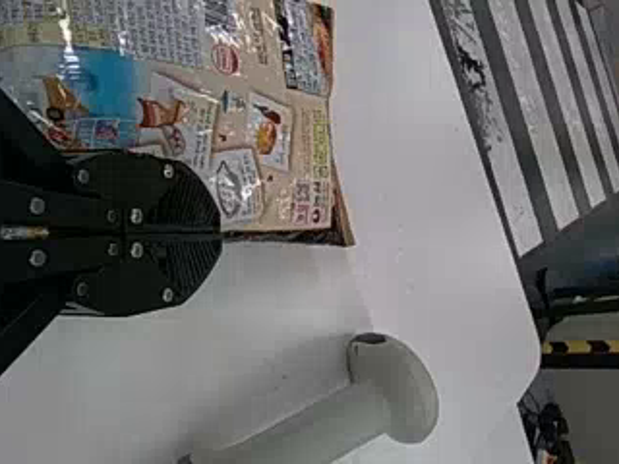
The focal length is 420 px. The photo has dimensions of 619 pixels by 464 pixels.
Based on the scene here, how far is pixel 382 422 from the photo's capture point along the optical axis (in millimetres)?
232

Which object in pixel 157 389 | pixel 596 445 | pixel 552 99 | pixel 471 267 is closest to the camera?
pixel 157 389

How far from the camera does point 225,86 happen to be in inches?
8.85

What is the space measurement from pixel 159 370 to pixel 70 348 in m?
0.043

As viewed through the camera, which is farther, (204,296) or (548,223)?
(548,223)

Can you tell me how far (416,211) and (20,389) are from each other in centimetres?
33.0

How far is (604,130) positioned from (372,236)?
504.6 cm

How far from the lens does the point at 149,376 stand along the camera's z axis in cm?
22.5

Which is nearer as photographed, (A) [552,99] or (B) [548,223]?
(B) [548,223]

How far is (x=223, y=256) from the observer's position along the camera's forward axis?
0.878ft

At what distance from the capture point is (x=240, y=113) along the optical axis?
23.0 centimetres

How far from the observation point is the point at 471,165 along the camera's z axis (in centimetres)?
50.2

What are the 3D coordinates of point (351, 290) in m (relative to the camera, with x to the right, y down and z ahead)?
(0.034, 0.047, 0.332)

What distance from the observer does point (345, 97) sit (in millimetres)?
381

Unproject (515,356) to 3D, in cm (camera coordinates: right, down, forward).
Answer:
(24.6, 14.9, 47.8)

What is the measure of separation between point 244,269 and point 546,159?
3140 millimetres

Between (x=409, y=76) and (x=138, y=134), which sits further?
(x=409, y=76)

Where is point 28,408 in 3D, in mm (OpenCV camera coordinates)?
(-121, 77, 193)

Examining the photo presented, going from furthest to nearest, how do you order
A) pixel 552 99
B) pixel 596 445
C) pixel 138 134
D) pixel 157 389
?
pixel 552 99, pixel 596 445, pixel 157 389, pixel 138 134

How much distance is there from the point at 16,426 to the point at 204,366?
84 mm

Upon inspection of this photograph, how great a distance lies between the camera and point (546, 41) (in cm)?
344.4

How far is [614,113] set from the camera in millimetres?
4726

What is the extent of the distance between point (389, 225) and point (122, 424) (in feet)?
0.833
